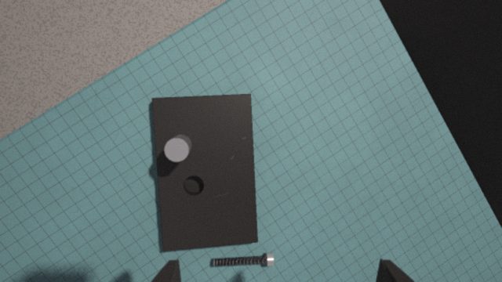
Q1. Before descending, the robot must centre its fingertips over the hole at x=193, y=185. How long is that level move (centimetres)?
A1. 4cm

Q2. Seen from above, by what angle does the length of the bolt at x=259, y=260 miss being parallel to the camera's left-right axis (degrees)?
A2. 0°

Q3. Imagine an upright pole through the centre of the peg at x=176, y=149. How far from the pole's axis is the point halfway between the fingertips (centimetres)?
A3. 6cm

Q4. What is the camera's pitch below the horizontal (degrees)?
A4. 81°

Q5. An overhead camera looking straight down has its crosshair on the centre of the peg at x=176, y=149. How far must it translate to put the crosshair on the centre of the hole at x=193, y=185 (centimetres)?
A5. 3cm

